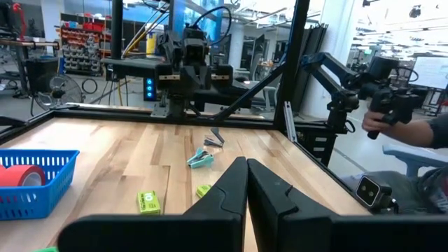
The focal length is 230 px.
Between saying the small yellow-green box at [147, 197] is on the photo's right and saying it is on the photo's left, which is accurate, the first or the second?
the second
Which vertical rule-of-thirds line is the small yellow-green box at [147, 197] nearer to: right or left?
left
